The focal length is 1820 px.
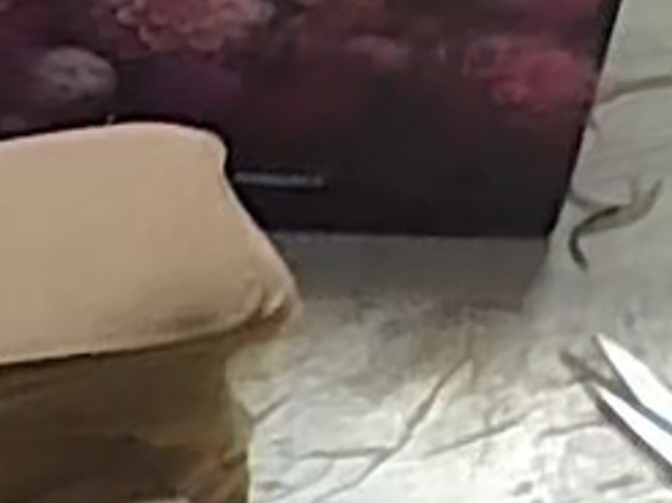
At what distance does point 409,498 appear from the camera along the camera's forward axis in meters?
0.575

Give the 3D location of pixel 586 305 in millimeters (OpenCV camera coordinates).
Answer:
(85, 18, 645)

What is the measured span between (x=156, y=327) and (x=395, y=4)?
0.153m

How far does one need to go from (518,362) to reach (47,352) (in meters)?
0.195

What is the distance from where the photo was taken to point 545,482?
23.13 inches

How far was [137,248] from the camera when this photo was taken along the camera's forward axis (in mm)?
501

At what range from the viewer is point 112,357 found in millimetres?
488

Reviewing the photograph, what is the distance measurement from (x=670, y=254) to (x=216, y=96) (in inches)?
7.03

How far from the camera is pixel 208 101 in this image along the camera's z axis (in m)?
0.607

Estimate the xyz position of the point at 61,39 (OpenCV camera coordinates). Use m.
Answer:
(-0.089, -0.069, 0.582)

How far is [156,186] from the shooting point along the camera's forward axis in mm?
516

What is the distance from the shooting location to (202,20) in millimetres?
580

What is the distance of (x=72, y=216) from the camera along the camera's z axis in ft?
1.655

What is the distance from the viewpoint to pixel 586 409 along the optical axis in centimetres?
61.0

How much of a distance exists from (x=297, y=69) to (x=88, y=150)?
0.101 m

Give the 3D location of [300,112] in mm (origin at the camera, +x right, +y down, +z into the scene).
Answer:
(-12, -47, 620)
